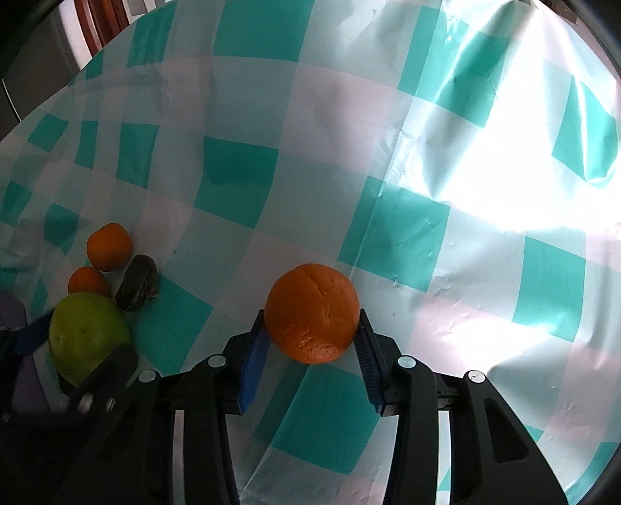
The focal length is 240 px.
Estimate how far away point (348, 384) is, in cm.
10.8
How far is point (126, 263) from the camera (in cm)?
14.9
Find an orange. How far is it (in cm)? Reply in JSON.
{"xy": [311, 316], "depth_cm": 9.5}
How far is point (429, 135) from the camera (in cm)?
10.9
